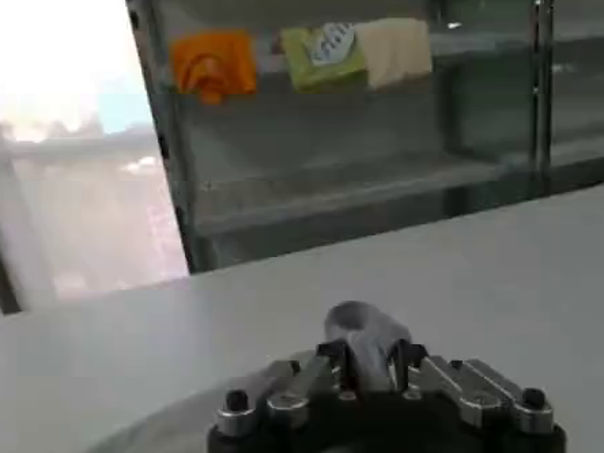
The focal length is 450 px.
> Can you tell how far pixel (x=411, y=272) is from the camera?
That's 51.9 cm.
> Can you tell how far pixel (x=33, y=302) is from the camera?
That's 170.4 cm.
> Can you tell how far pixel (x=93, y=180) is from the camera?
That's 163.2 cm.
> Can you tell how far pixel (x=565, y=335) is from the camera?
That's 35.2 cm.
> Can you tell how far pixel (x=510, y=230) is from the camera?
That's 60.3 cm.
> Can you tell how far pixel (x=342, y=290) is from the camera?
That's 50.2 cm.
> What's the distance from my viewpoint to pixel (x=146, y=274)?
I'd say 173.7 cm.
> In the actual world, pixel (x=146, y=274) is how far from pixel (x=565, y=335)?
About 160.1 cm apart.
